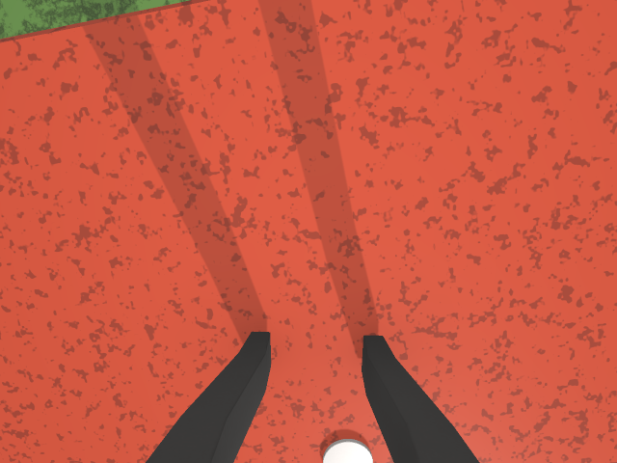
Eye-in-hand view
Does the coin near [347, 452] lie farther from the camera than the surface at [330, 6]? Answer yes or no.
Yes

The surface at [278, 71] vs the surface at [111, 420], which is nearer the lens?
The surface at [278, 71]

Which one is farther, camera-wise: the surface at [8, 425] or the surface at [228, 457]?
The surface at [8, 425]

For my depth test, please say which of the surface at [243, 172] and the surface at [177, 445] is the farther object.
The surface at [243, 172]

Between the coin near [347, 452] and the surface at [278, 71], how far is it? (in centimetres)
16.0cm

